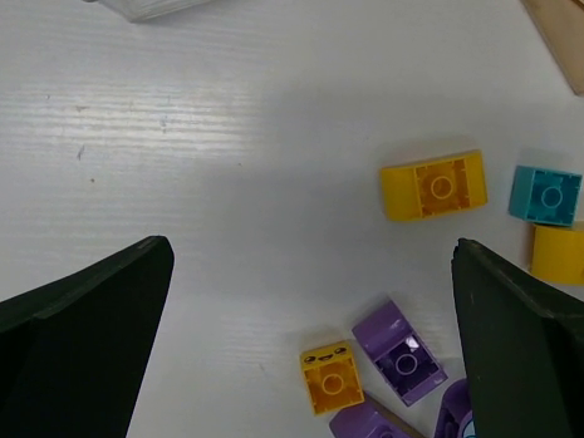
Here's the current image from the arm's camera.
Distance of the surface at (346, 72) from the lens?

Roughly 28.3 centimetres

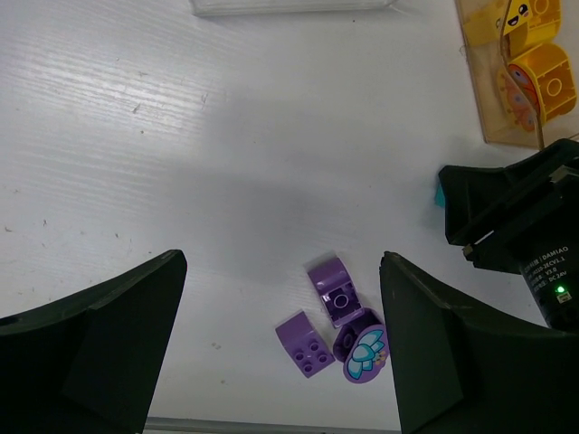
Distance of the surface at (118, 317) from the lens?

Roughly 9.7 centimetres

